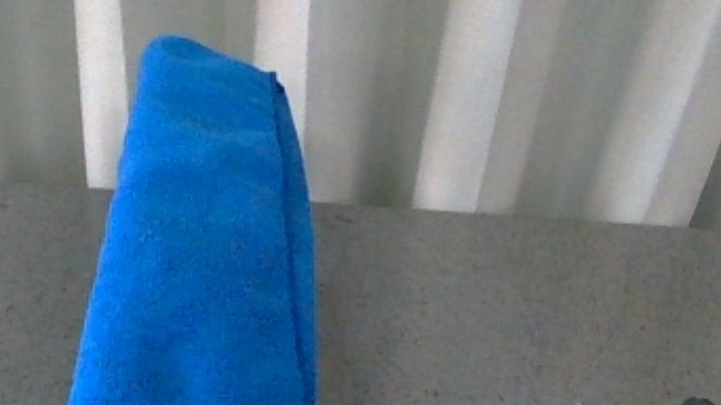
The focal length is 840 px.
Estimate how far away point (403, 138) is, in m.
0.717
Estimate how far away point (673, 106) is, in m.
0.658
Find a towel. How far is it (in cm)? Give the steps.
Pixel: (199, 283)
Endpoints: (101, 257), (313, 303)
Size in the image = √((313 - 101)² + (303 - 257)²) = 217 px
Physical size ≈ 9.3 cm
Distance = focal length × physical size / size in the image = 840 × 9.3 / 217 = 36.0 cm
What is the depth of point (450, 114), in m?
0.677
